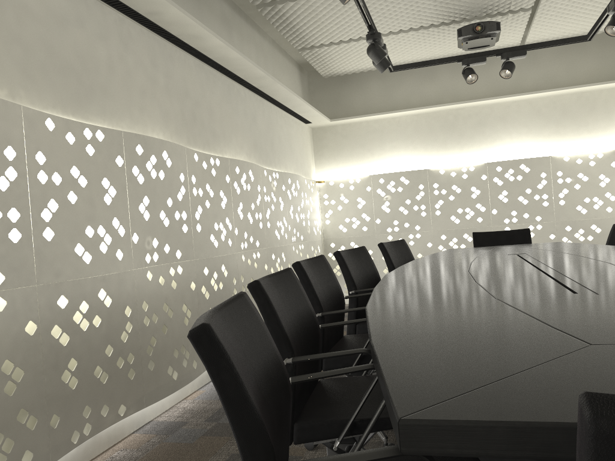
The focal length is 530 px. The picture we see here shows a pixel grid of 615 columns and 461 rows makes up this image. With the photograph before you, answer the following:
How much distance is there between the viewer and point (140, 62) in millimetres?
2787

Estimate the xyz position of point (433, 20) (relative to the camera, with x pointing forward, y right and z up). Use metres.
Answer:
(4.33, 1.03, 1.71)

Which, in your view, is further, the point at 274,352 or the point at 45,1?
the point at 45,1

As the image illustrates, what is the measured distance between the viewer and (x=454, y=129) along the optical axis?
5644mm

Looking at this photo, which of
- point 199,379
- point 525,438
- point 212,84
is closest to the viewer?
point 525,438

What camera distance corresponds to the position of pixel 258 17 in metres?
4.44

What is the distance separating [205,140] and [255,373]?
2.66 m

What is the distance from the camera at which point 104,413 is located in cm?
231

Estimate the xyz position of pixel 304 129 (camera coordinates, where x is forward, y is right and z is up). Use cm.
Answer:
(576, -4, 110)

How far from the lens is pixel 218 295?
331 cm

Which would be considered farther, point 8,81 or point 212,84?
point 212,84

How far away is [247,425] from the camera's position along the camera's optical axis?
772 mm

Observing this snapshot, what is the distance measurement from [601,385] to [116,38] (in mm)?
2593

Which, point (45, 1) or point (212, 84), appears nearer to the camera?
point (45, 1)

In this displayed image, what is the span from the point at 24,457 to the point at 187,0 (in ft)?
8.86

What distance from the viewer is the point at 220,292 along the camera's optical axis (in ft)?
11.0

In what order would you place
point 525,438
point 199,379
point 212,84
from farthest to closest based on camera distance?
point 212,84 > point 199,379 > point 525,438

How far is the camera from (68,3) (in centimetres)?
229

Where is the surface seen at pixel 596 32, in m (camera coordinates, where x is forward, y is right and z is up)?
(3.66, 1.98, 1.36)

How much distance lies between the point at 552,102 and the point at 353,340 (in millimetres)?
4192

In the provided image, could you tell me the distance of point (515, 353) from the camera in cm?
86

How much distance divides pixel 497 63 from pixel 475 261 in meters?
3.63

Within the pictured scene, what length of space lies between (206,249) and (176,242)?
305mm
